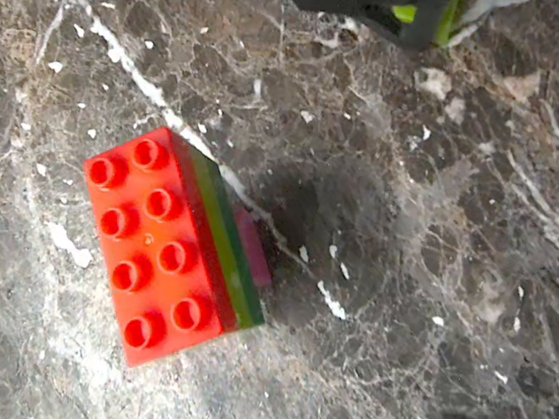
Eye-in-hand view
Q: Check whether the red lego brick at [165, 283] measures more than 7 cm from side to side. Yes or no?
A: no
